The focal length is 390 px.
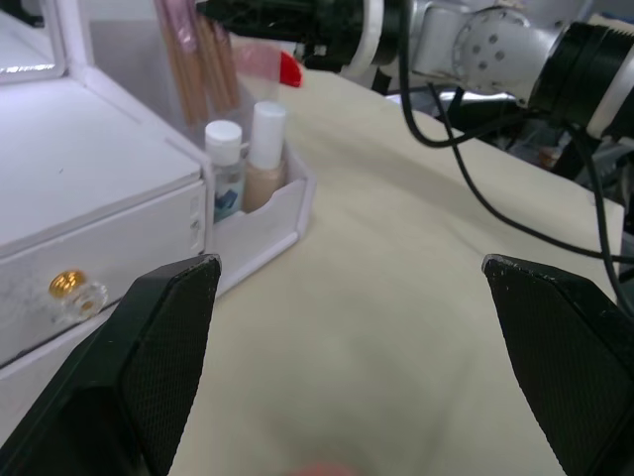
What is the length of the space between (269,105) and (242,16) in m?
0.058

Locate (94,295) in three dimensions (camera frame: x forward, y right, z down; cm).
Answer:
(18.1, -10.4, 2.9)

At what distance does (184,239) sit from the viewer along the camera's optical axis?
0.214 meters

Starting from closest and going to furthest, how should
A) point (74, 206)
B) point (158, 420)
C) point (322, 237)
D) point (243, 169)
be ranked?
point (158, 420) < point (74, 206) < point (243, 169) < point (322, 237)

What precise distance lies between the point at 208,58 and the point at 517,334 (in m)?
0.258

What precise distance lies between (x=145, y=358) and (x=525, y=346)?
0.075m

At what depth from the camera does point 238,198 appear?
0.923 feet

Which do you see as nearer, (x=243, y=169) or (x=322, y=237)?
(x=243, y=169)

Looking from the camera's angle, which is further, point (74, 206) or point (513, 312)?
point (74, 206)

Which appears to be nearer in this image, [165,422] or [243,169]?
[165,422]

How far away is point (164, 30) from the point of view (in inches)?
10.13

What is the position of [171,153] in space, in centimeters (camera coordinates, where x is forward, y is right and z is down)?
(21.6, -8.0, -4.5)

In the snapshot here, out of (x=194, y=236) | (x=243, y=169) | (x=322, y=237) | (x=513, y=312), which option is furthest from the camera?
(x=322, y=237)

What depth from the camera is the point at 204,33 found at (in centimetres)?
25.5

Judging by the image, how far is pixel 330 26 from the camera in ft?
0.841

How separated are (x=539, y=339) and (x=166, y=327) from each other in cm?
7.2

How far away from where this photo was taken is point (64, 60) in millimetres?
239

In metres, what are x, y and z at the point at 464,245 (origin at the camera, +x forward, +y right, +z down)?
(0.397, 0.150, 0.012)

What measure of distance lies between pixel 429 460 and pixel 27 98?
0.321 metres

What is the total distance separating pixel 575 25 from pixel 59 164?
0.315 meters

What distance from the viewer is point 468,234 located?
412mm

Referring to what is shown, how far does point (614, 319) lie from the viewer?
0.214 ft

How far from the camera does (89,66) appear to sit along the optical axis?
237 mm
